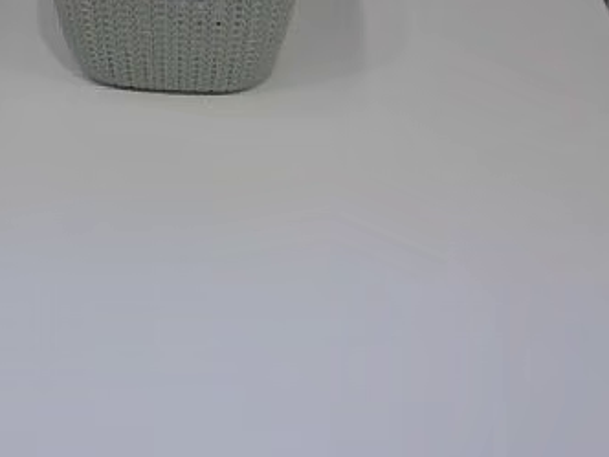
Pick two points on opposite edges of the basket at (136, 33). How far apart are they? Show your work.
Actual size ≈ 13.2 cm
Edges: (59, 12), (290, 12)
Size in pixels = 290 - 59 = 231 px
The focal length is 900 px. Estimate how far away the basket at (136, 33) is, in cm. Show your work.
Depth = focal length · actual size / size in pixels = 900 · 13.2 / 231 = 51.4 cm
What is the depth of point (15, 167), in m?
0.501
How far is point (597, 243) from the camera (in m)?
0.480
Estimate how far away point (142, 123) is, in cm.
53.0
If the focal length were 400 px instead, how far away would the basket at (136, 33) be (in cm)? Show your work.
Depth = focal length · actual size / size in pixels = 400 · 13.2 / 231 = 22.9 cm
